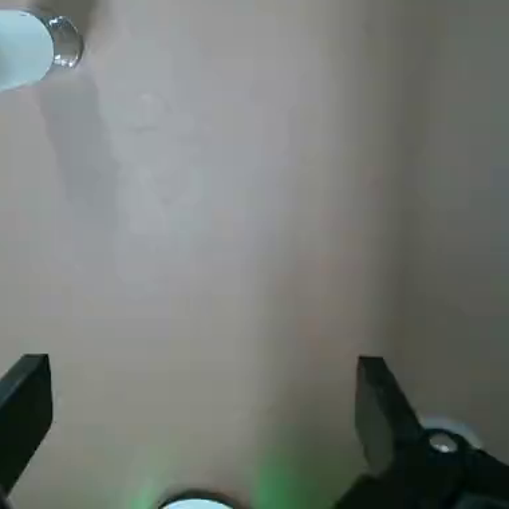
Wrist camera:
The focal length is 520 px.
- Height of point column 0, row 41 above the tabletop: 15cm.
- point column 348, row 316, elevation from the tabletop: 0cm.
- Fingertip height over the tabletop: 38cm.
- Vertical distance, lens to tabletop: 51cm.
